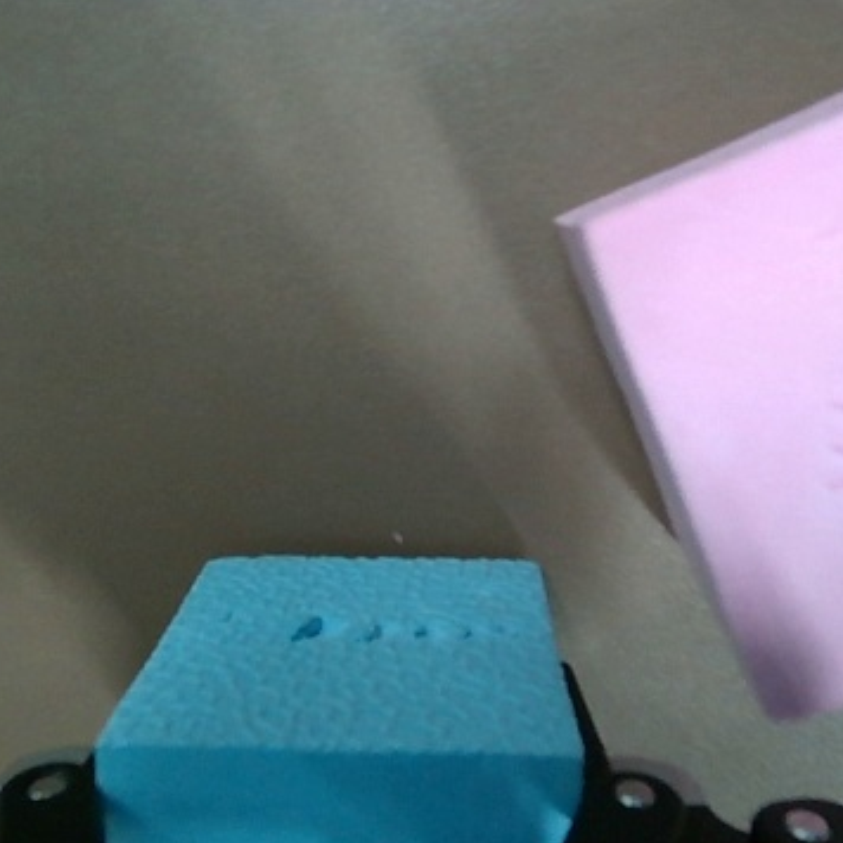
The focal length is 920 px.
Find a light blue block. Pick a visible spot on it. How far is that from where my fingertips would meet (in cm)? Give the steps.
Where the fingertips would meet: pixel (366, 733), depth ≈ 16.4 cm
Light blue block: pixel (339, 754), depth ≈ 11.0 cm
Forward = object depth - fingertip depth = 11.0 - 16.4 = -5.4 cm
Right of the fingertips ≈ 0.0 cm
Down from the fingertips ≈ -1.8 cm
Distance = sqrt(forward^2 + right^2 + down^2) = sqrt((-5.4)^2 + 0.0^2 + (-1.8)^2) = 5.7 cm
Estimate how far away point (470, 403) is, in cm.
16.3
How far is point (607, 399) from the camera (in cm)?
16.0
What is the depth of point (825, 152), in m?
0.093
